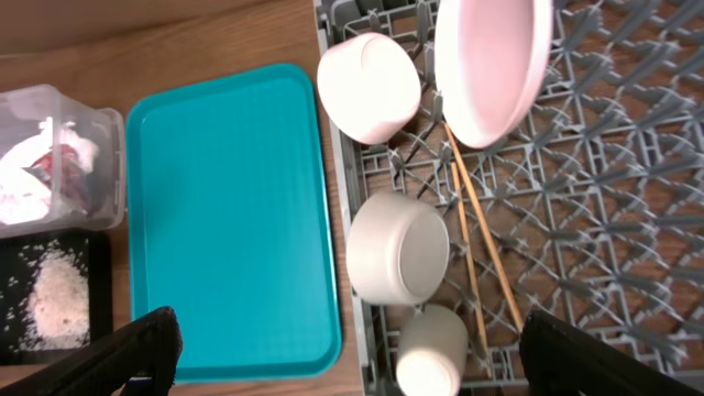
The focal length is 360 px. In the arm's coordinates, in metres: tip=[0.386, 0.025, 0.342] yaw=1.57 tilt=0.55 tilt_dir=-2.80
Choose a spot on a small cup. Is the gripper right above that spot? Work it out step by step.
Small cup: pixel (399, 240)
Going straight down, the gripper lands at: (401, 259)
Gap right in the picture ≈ -0.001 m
Gap up in the picture ≈ 0.016 m
Picture right, in the arm's axes = (cos(yaw), sin(yaw)) = (cos(1.57), sin(1.57)) = (0.001, 1.000)
Picture up, in the arm's axes = (-sin(yaw), cos(yaw)) = (-1.000, 0.001)
Move = gap right × picture right + gap up × picture up = -0.001 × (0.001, 1.000) + 0.016 × (-1.000, 0.001) = (-0.016, -0.001) m
Goal = tip + move = (0.386, 0.025) + (-0.016, -0.001) = (0.370, 0.024) m
Length of the move = √((-0.016)² + (-0.001)²) = 0.016 m
Lined up (within 0.02 m)? 0.016 < 0.02, so yes
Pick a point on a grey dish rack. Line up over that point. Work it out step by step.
Grey dish rack: pixel (587, 180)
Going straight down, the gripper lands at: (401, 259)
Gap right in the picture ≈ 0.195 m
Gap up in the picture ≈ 0.079 m
Picture right, in the arm's axes = (cos(yaw), sin(yaw)) = (cos(1.57), sin(1.57)) = (0.001, 1.000)
Picture up, in the arm's axes = (-sin(yaw), cos(yaw)) = (-1.000, 0.001)
Move = gap right × picture right + gap up × picture up = 0.195 × (0.001, 1.000) + 0.079 × (-1.000, 0.001) = (-0.079, 0.195) m
Goal = tip + move = (0.386, 0.025) + (-0.079, 0.195) = (0.307, 0.220) m
Length of the move = √((-0.079)² + 0.195²) = 0.210 m
Lined up to begin with (within 0.02 m)? 0.210 ≥ 0.02, so no
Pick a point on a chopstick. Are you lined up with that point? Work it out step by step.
Chopstick: pixel (517, 317)
Going straight down, the gripper lands at: (401, 259)
Gap right in the picture ≈ 0.117 m
Gap up in the picture ≈ -0.067 m
Picture right, in the arm's axes = (cos(yaw), sin(yaw)) = (cos(1.57), sin(1.57)) = (0.001, 1.000)
Picture up, in the arm's axes = (-sin(yaw), cos(yaw)) = (-1.000, 0.001)
Move = gap right × picture right + gap up × picture up = 0.117 × (0.001, 1.000) + (-0.067) × (-1.000, 0.001) = (0.067, 0.117) m
Goal = tip + move = (0.386, 0.025) + (0.067, 0.117) = (0.453, 0.142) m
Length of the move = √(0.067² + 0.117²) = 0.135 m
Lined up (within 0.02 m)? 0.135 ≥ 0.02, so no
